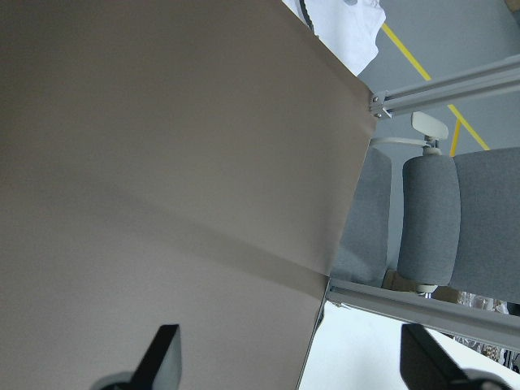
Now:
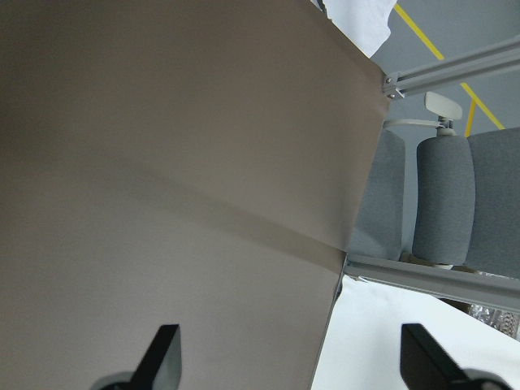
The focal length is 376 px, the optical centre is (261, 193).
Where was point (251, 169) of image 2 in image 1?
[230, 189]
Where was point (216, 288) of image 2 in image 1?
[189, 316]
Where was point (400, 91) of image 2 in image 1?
[388, 110]
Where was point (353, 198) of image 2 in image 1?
[337, 220]
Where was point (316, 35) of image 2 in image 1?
[302, 51]
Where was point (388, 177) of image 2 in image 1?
[374, 195]
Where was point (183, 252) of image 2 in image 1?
[153, 278]
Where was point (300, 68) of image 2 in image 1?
[284, 85]
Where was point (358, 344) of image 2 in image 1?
[340, 372]
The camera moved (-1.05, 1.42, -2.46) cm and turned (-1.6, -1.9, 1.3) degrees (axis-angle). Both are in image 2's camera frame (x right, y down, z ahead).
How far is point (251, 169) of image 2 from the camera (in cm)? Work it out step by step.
Same point in image 1: (230, 189)
Lens distortion: small
Corrected for the turn = (230, 189) rotated by (1.6, 1.9, -1.3) degrees = (242, 179)
Shift in y = 179 - 169 = 10 px
Pixels from centre = 179 - 193 = -14 px
Depth = (focal length * move down - pixels from centre * move ahead) / shift = (376 * 1.42 - (-14) * (-2.46)) / 10 = (533.92 - 34.44) / 10 = 499.48 / 10 = 49.9 cm
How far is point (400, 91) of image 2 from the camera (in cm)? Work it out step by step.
Same point in image 1: (388, 110)
Lens distortion: small
Corrected for the turn = (388, 110) rotated by (1.6, 1.9, -1.3) degrees = (401, 95)
Shift in y = 95 - 91 = 4 px, too small to triangulate
Estimated depth ≈ 69.6 cm
